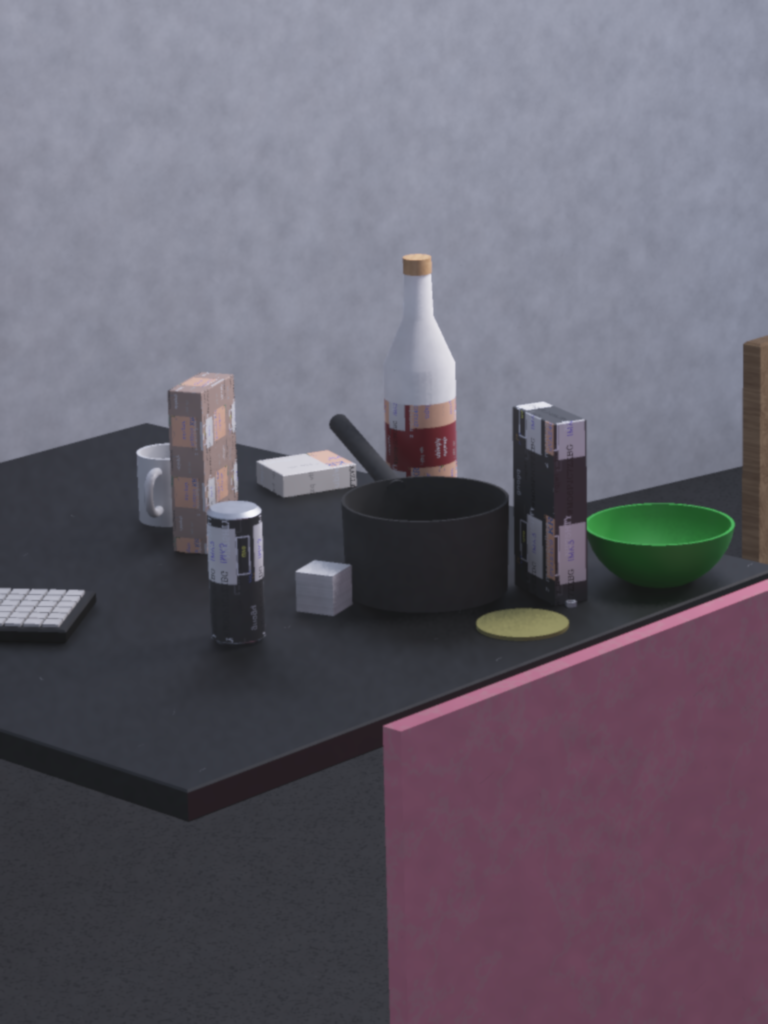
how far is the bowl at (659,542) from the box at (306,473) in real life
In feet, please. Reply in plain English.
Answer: The bowl at (659,542) lies at a distance from the box at (306,473) of about 1.5ft.
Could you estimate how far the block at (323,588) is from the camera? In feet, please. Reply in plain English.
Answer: The picture puts the block at (323,588) at a depth of 11.3ft.
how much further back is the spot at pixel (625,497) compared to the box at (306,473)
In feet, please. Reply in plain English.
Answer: Compared with the box at (306,473), the spot at pixel (625,497) is farther from the lens by 10.7ft.
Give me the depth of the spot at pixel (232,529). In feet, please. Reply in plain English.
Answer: Looking through the camera, the spot at pixel (232,529) is about 10.9ft away.
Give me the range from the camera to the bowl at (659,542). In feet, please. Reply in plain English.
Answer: The distance from the camera to the bowl at (659,542) is 11.8ft.
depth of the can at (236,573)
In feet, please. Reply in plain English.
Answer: The can at (236,573) is at a depth of 10.9ft.
